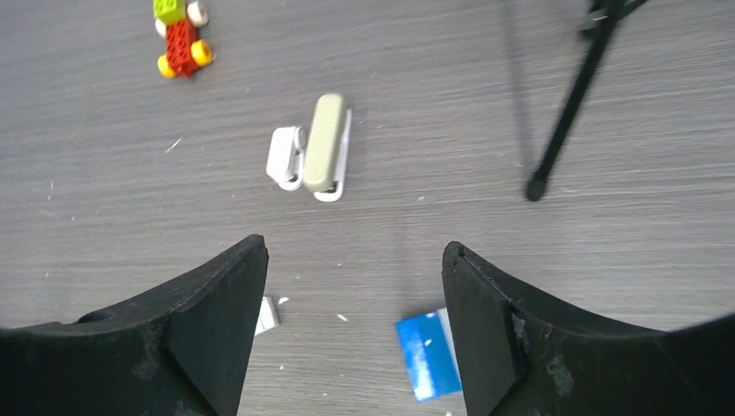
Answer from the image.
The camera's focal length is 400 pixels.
Given the spot at pixel (321, 29) and the stapler located at (325, 143), return the one closer to the camera.
A. the spot at pixel (321, 29)
B. the stapler located at (325, 143)
B
distance camera the spot at pixel (129, 327)
A. 21.6 inches
B. 10.7 inches
C. 5.3 inches
D. 2.6 inches
D
Give me the depth of the spot at pixel (202, 384).
A. 1.0 inches
B. 1.5 inches
C. 2.3 inches
D. 3.6 inches
D
Say the depth of the spot at pixel (480, 63).
A. 16.3 inches
B. 10.0 inches
A
Is the spot at pixel (200, 284) nearer to the camera than the spot at pixel (496, 209), or the other way round?
A. the spot at pixel (496, 209)
B. the spot at pixel (200, 284)
B
What's the as-the-crow-flies distance from the spot at pixel (129, 327) to the stapler located at (325, 143)?
A. 8.5 inches
B. 12.8 inches
C. 5.6 inches
D. 19.4 inches
B
Tell me how far into the scene the spot at pixel (479, 368) sits, measured from the camera.
A. 6.2 inches
B. 4.1 inches
B
Estimate, in the real 3D scene, the distance from the spot at pixel (496, 209) to the spot at pixel (202, 384).
A. 27.2 inches
B. 12.8 inches
B
